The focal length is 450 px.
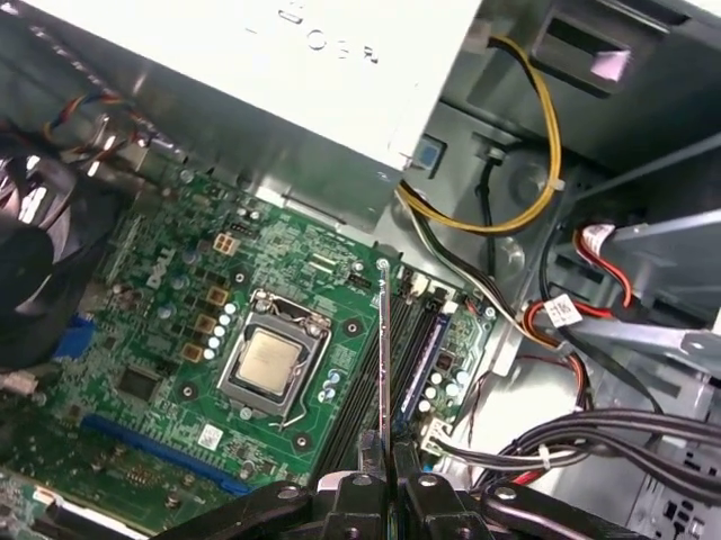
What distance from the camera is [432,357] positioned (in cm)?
26.1

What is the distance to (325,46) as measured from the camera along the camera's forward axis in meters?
0.14

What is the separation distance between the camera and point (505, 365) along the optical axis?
281 millimetres

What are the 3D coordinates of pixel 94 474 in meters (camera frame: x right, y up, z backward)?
(-0.129, -0.097, -0.215)

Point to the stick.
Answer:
[383, 348]

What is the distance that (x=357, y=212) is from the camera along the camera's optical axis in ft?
0.76

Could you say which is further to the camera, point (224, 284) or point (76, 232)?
point (224, 284)

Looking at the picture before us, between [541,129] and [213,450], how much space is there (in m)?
0.28

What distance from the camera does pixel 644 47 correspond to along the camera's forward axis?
14.2 centimetres

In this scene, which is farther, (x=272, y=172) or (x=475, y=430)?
(x=475, y=430)

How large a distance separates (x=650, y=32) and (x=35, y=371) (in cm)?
32.0

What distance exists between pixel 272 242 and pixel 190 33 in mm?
150

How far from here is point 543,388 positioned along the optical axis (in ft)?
0.96

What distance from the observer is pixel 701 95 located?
0.18 m

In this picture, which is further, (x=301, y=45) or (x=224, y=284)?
(x=224, y=284)

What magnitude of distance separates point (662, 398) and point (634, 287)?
0.08 meters

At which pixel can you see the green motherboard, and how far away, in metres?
(170, 282), 0.268 metres

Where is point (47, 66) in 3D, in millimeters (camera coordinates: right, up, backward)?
(-125, 84, -177)

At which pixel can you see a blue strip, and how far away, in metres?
[426, 358], 0.262 metres

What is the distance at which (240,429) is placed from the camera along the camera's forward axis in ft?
0.88
